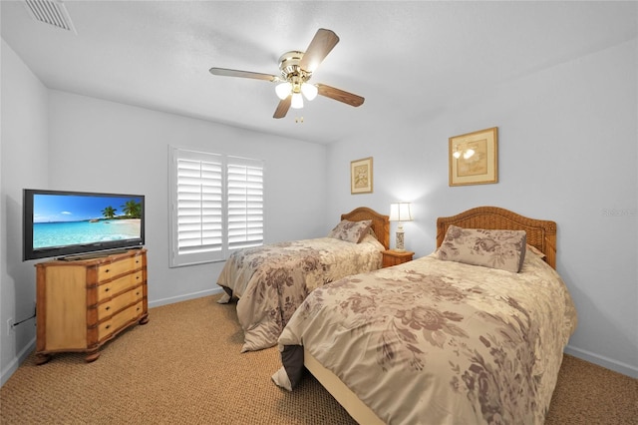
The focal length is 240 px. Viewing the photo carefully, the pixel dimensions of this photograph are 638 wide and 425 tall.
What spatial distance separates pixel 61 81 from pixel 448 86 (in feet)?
12.5

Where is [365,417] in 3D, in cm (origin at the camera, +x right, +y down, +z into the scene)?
(23, 100, 115)

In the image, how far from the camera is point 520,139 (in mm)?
2293

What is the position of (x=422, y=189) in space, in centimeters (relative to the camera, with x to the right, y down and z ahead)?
(137, -31, 312)

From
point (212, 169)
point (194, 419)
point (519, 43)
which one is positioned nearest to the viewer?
point (194, 419)

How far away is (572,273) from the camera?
6.68 ft

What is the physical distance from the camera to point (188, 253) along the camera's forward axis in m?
3.19

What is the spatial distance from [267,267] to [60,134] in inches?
103

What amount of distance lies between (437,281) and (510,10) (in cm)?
182

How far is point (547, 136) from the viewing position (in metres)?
2.14

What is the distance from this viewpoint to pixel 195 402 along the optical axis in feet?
5.00

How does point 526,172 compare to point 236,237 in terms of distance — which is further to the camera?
point 236,237

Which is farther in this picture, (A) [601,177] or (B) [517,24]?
(A) [601,177]

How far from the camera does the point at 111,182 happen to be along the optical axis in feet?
8.95

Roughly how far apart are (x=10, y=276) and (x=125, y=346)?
100cm

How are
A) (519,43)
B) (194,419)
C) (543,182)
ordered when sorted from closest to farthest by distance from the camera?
(194,419) → (519,43) → (543,182)

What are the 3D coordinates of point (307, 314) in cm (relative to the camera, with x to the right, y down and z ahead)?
(-7, 65, 150)

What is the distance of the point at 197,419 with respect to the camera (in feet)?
4.60

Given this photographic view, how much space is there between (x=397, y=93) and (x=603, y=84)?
1.60m

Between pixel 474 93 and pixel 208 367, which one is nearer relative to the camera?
pixel 208 367

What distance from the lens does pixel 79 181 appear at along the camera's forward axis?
8.43 ft

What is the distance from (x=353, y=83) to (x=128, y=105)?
8.75 ft

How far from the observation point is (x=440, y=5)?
4.74 feet
